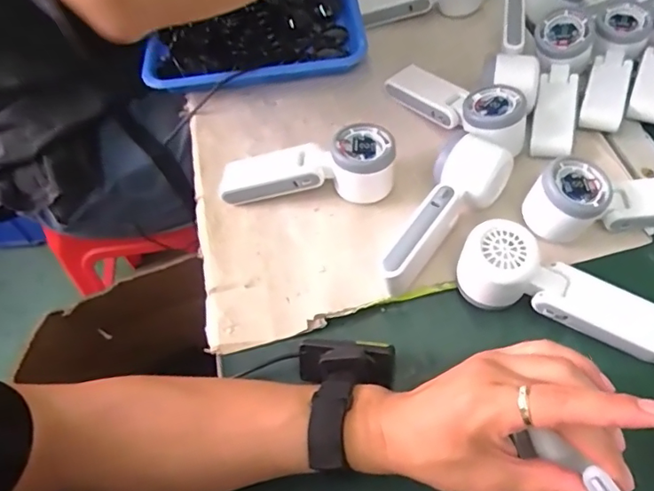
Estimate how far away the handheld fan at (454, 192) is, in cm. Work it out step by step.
Endpoints: (483, 139), (397, 296)
True size ≈ 15.5 cm
Apparent size = √((483 − 397)² + (296 − 139)²) = 179 px
Focal length ≈ 530 px
Distance = focal length × true size / apparent size = 530 × 15.5 / 179 = 45.9 cm
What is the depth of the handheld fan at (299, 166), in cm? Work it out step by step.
Endpoints: (225, 167), (394, 166)
True size ≈ 15.9 cm
Apparent size = √((394 − 225)² + (167 − 166)²) = 169 px
Distance = focal length × true size / apparent size = 530 × 15.9 / 169 = 49.9 cm
